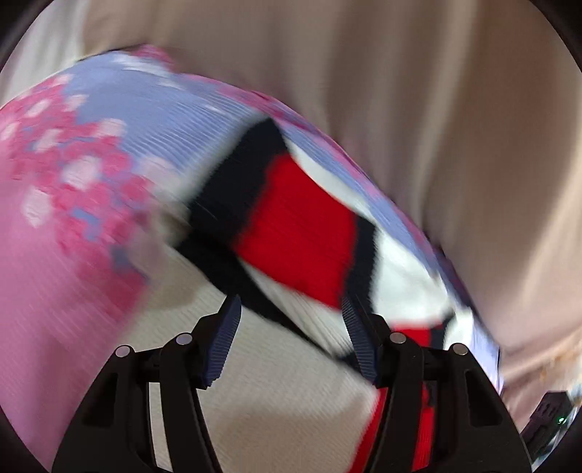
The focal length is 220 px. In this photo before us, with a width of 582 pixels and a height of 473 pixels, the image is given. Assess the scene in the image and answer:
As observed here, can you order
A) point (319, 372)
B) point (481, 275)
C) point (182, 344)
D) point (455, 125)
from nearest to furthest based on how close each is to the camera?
point (182, 344), point (319, 372), point (455, 125), point (481, 275)

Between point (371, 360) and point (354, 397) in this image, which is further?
point (354, 397)

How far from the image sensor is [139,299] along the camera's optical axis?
12.3 cm

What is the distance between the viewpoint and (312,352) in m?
0.17

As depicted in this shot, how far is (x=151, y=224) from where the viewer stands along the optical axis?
0.15m

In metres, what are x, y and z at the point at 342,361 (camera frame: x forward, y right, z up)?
(0.182, 0.049, -0.116)

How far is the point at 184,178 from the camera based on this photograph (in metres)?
0.18

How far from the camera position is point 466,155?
0.749 feet

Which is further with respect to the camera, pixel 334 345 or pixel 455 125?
pixel 455 125

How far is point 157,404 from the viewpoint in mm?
95

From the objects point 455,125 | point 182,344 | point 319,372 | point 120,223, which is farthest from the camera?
point 455,125

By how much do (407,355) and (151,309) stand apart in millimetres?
149

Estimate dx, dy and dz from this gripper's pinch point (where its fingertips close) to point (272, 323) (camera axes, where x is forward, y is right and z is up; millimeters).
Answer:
(38, -14, -34)

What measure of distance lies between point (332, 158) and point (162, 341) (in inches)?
13.52

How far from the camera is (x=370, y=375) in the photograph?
2.77 inches

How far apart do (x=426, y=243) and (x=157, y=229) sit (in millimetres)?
468

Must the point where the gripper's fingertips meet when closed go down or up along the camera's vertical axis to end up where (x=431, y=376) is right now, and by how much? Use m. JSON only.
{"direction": "down", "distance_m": 0.019}

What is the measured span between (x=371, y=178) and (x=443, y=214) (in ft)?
0.50

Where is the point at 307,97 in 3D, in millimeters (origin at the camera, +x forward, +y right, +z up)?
(318, 28, 230)

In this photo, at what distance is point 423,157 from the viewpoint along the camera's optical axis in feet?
0.91

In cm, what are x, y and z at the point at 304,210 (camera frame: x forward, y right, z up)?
(23.9, 1.5, 2.9)

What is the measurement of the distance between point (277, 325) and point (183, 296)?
7.6 centimetres

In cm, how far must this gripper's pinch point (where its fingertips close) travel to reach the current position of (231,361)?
6.9

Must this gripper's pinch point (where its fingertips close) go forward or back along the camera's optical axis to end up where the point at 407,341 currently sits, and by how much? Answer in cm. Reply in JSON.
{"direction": "back", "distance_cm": 6.0}

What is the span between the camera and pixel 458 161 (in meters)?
0.24

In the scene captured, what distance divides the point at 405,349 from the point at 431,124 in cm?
29.4

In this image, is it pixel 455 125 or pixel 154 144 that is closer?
pixel 154 144
